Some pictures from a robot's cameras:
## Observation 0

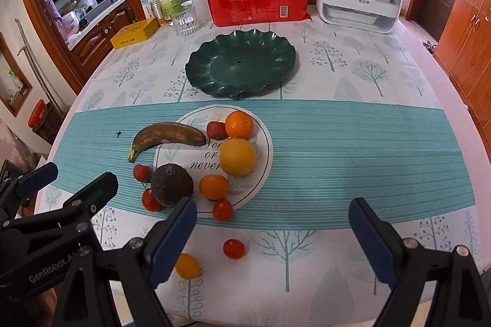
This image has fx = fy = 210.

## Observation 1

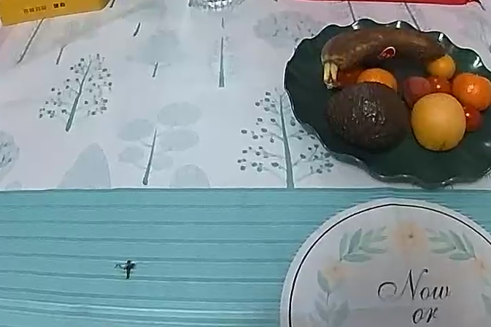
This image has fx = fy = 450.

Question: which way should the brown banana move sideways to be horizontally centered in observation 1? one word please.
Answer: Left.

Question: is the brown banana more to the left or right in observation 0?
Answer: Left.

